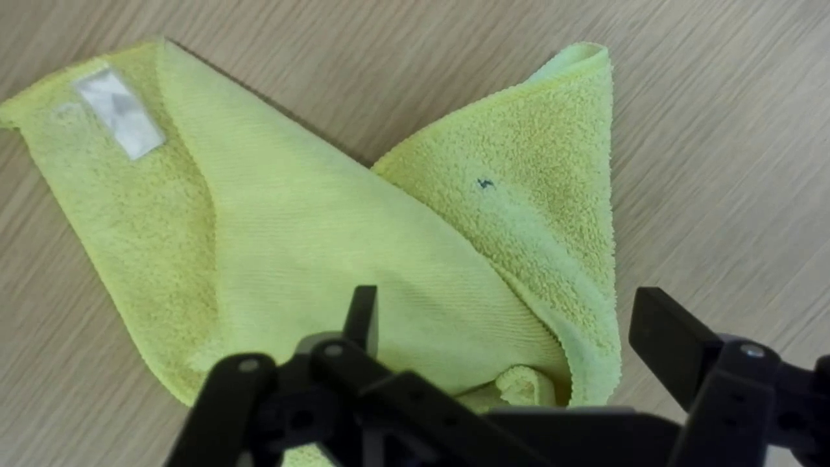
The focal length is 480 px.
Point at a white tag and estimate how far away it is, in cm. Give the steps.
Location: (119, 111)
Edges: (104, 124), (137, 98)
Span in pixels = √((137 − 104)² + (124 − 98)²) = 42 px
True span ≈ 1.8 cm
Distance = focal length × true span ÷ span in pixels = 480 × 1.8 ÷ 42 = 20.6 cm
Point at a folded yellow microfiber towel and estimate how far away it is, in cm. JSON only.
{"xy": [310, 226], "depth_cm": 18.7}
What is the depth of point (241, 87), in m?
0.201
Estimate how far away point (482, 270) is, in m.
0.185
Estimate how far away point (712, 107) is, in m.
0.231
